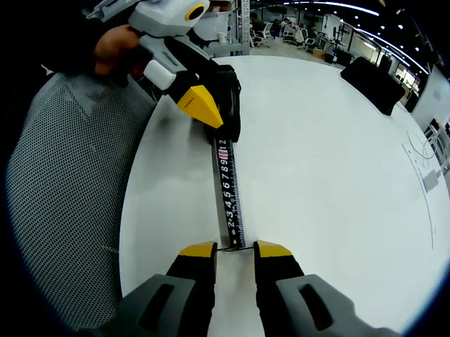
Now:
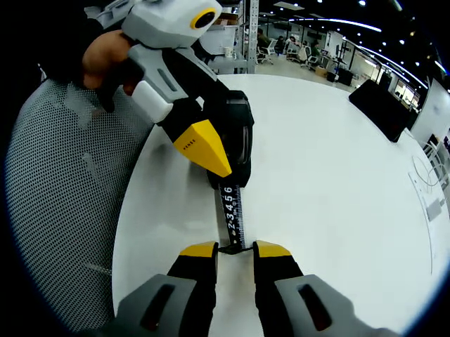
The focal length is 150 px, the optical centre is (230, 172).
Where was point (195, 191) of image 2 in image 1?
[197, 152]
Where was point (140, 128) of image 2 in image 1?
[145, 108]
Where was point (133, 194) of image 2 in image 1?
[141, 162]
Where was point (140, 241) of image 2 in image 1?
[148, 200]
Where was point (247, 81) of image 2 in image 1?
[240, 61]
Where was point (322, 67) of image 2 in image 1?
[319, 49]
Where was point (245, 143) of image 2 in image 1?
[233, 102]
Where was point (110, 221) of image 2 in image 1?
[120, 191]
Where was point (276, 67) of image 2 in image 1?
[273, 50]
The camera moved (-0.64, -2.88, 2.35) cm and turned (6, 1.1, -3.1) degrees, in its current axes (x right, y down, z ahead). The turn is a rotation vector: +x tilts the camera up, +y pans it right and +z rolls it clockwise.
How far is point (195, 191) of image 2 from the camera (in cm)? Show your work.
Match in image 1: (197, 152)
Lens distortion: small
Without the rotation = (197, 152) rotated by (-6, -1.1, 3.1) degrees = (195, 166)
Parallax in y = 166 - 191 = -25 px
Pixels from centre = 166 - 172 = -6 px
Depth = (focal length × move down - pixels from centre × move ahead) / parallax = (150 × (-2.88) - (-6) × 2.35) / (-25) = (-432 - (-14.1)) / (-25) = -417.9 / (-25) = 16.7 cm
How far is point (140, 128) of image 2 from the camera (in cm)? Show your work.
Match in image 1: (145, 108)
Lens distortion: too large to triangulate
Estimated depth ≈ 22.4 cm
